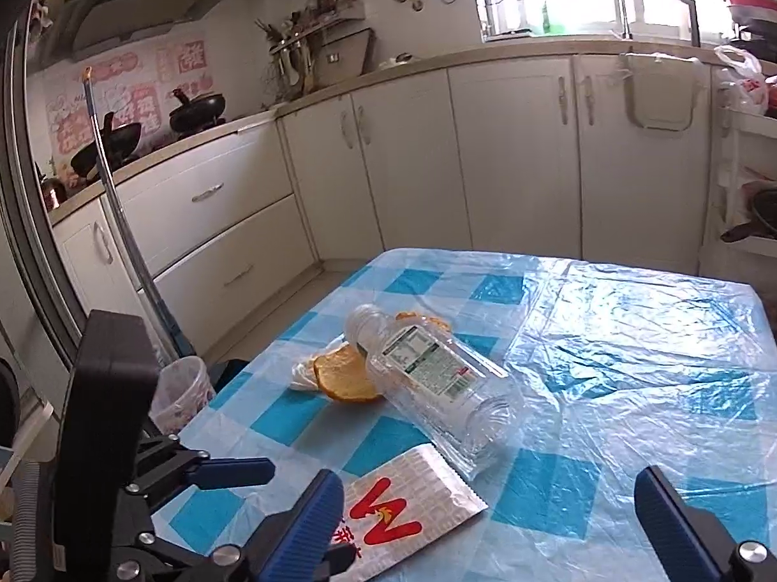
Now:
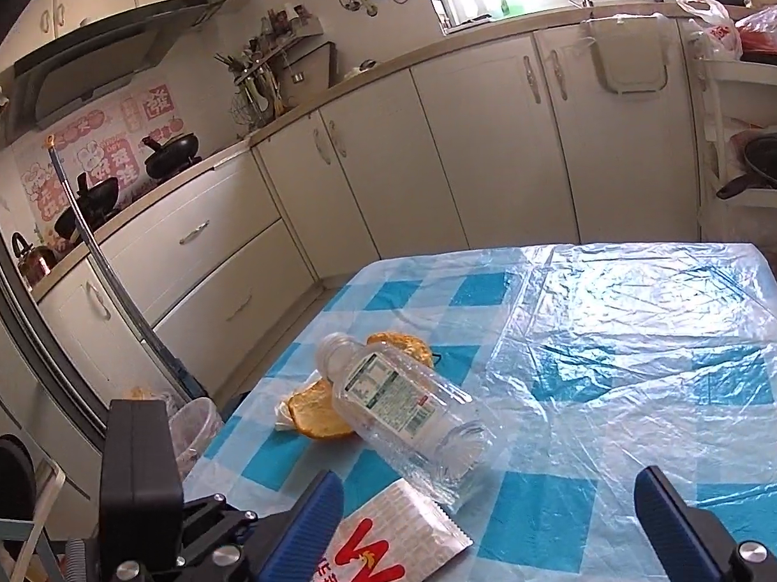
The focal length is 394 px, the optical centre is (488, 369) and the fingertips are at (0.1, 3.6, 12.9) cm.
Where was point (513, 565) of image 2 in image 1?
[524, 529]
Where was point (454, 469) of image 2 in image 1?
[477, 439]
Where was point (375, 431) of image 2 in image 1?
[407, 395]
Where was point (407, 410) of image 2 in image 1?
[446, 377]
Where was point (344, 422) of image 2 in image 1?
[370, 387]
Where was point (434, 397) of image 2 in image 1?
[474, 369]
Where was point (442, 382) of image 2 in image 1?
[478, 358]
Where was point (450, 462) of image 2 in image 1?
[475, 432]
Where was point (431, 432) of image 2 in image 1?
[468, 399]
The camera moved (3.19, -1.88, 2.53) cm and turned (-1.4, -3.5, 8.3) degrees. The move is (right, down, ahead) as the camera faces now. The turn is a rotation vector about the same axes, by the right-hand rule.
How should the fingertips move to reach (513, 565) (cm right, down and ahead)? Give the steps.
Same point in image 1: (524, 529)
Lens distortion: significant, but it mostly cancels in the depth
Without the rotation = (524, 529) rotated by (1.4, 3.5, -8.3) degrees = (570, 511)
Disparity in x = 570 - 513 = 57 px
Pixels from centre = 570 - 488 = 82 px
Depth = (focal length · move right - pixels from centre · move ahead) / disparity = (394 · 3.19 - 82 · 2.53) / 57 = (1256.86 - 207.46) / 57 = 1049.4 / 57 = 18.4 cm
Right of the camera ≈ 1.3 cm
Down from the camera ≈ 10.1 cm
Offset = (right, down, depth) - fingertips = (1.3, 10.1, 18.4) - (0.1, 3.6, 12.9) = (1.2, 6.5, 5.5) cm
Is that point where the fingertips would close? no
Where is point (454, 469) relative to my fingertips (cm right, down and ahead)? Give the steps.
Same point in image 1: (477, 439)
Lens distortion: small
Without the rotation = (477, 439) rotated by (1.4, 3.5, -8.3) degrees = (510, 428)
Disparity in x = 510 - 454 = 56 px
Pixels from centre = 510 - 488 = 22 px
Depth = (focal length · move right - pixels from centre · move ahead) / disparity = (394 · 3.19 - 22 · 2.53) / 56 = (1256.86 - 55.66) / 56 = 1201.2 / 56 = 21.4 cm
Right of the camera ≈ -1.9 cm
Down from the camera ≈ 5.6 cm
Offset = (right, down, depth) - fingertips = (-1.9, 5.6, 21.4) - (0.1, 3.6, 12.9) = (-2.0, 2.0, 8.5) cm
Is that point where the fingertips would close? no
